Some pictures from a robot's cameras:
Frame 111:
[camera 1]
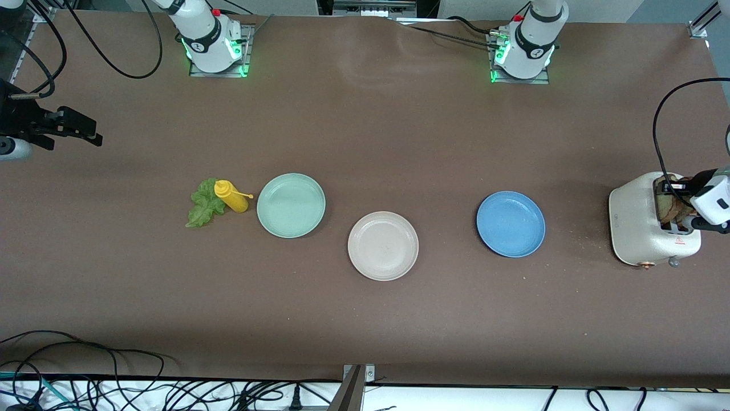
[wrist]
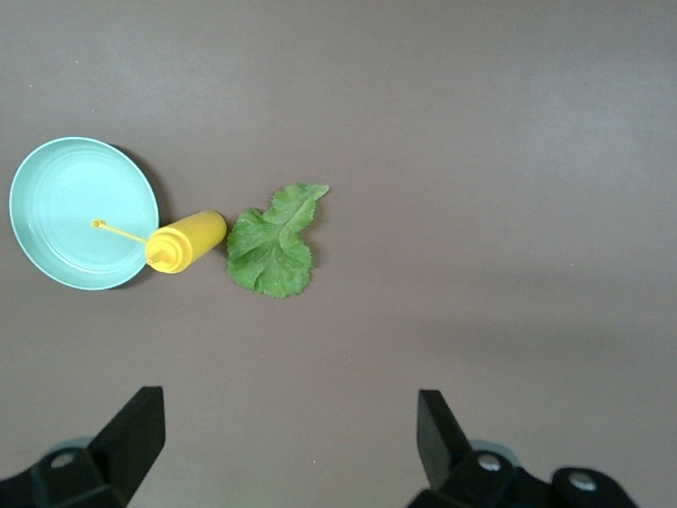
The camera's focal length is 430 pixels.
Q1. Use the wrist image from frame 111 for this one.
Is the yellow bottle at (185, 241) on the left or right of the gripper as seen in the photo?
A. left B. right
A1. A. left

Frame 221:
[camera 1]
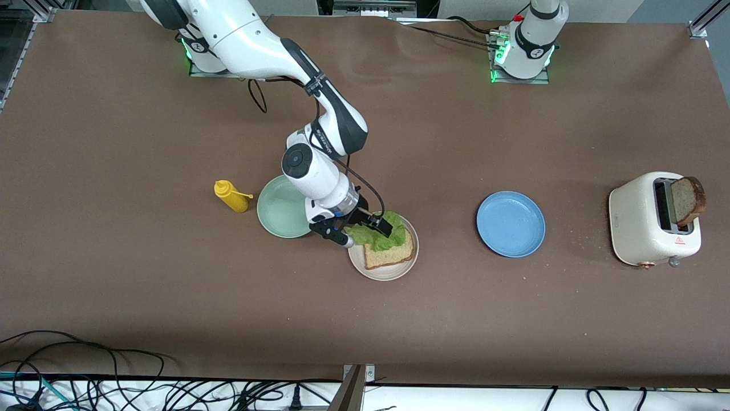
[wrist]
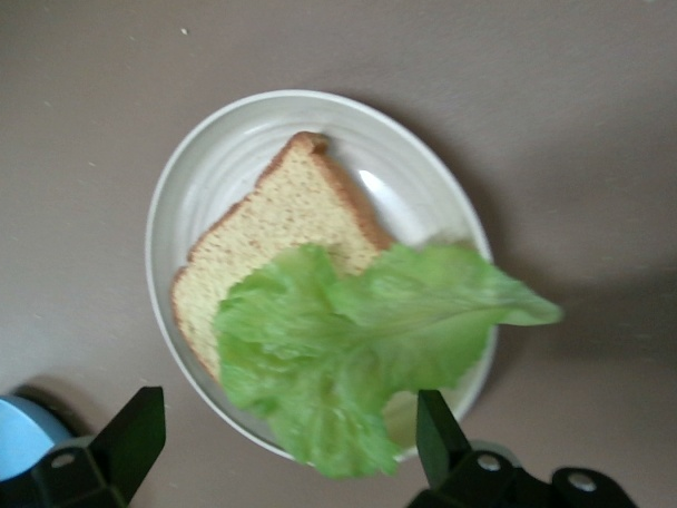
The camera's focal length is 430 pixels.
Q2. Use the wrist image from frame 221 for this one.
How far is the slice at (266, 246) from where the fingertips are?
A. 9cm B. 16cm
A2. A. 9cm

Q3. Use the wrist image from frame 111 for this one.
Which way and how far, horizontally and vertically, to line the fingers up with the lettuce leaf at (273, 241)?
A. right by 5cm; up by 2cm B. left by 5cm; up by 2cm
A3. B. left by 5cm; up by 2cm

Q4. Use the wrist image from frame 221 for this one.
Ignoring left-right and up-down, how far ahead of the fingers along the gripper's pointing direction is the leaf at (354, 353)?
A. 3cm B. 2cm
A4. A. 3cm

